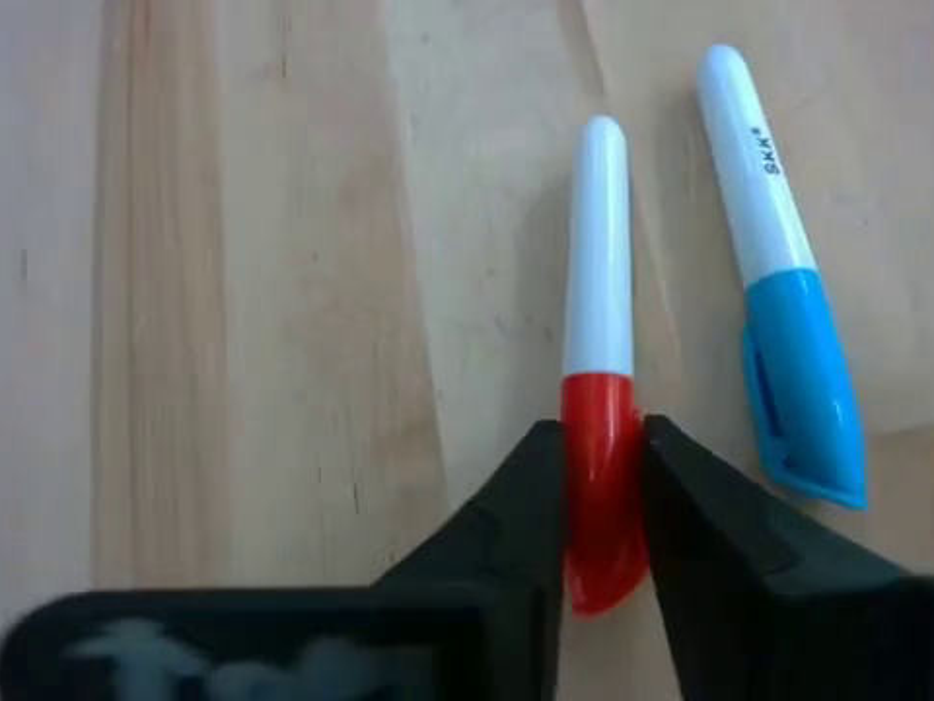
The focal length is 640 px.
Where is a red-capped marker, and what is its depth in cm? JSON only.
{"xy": [606, 552], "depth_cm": 8.6}
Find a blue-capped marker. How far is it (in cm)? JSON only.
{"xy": [810, 435], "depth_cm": 8.4}
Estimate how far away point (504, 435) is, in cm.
9.9
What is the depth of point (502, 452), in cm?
9.9
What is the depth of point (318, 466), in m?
0.103
